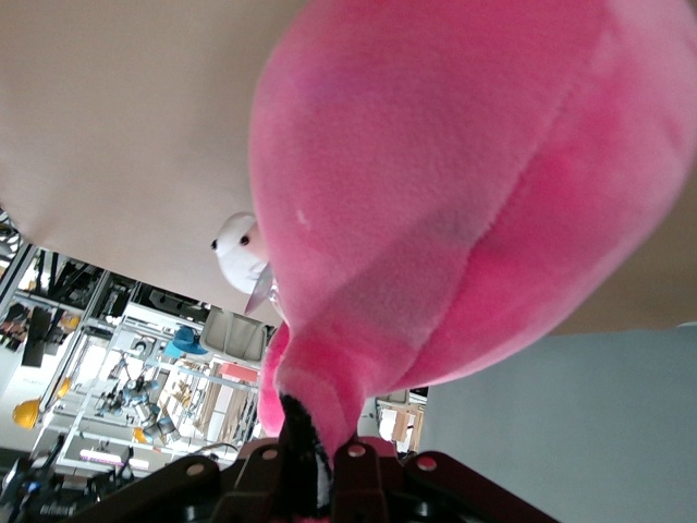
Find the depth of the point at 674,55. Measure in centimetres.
approx. 20.4cm
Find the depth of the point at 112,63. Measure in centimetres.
approx. 45.1cm
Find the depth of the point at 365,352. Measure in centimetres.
approx. 13.2cm
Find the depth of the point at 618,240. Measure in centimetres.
approx. 16.1cm
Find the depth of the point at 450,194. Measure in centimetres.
approx. 13.7cm
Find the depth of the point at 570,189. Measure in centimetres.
approx. 14.9cm
